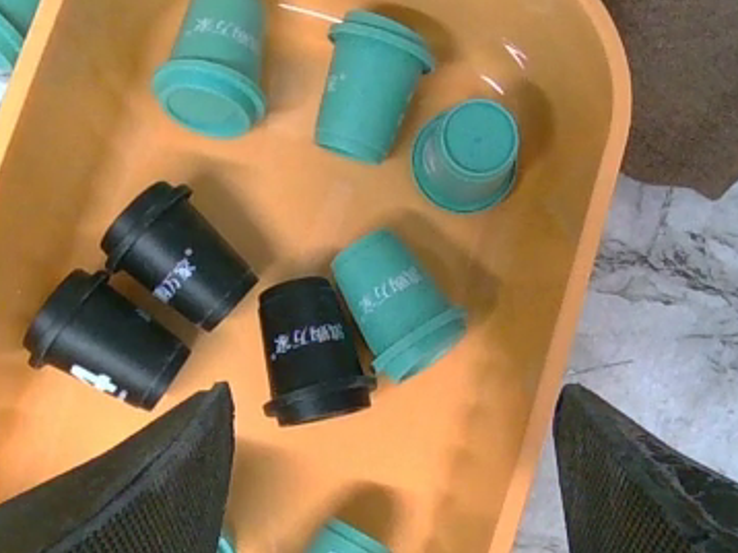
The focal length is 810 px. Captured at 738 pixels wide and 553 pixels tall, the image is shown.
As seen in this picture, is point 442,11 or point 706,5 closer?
point 706,5

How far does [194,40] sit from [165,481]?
0.601 feet

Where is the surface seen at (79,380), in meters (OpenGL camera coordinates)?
(-0.090, -0.033, -0.254)

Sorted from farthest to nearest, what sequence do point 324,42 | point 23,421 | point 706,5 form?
point 324,42
point 23,421
point 706,5

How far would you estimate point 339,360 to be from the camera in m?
0.25

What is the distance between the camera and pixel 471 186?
25.6cm

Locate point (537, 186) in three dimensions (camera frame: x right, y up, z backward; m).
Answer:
(0.057, 0.030, -0.276)

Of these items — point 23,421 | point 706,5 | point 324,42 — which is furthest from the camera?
point 324,42

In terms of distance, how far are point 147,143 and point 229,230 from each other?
1.60 inches

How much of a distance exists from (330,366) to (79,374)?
3.03 inches

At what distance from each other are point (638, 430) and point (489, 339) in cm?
15.7

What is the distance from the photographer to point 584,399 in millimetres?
134

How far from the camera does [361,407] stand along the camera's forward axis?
0.25 metres

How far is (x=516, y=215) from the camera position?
0.28 meters

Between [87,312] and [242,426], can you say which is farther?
[242,426]

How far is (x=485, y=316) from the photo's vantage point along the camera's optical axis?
277 millimetres

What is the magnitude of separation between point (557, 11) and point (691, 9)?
0.04 metres

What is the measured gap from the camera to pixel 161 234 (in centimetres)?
24.8

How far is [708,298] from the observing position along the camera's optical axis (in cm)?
28.8

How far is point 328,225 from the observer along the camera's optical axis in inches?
11.10

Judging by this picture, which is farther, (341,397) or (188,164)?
(188,164)

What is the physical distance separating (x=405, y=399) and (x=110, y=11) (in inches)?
6.02

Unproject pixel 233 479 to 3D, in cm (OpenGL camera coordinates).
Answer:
(-4.5, -6.8, -27.1)
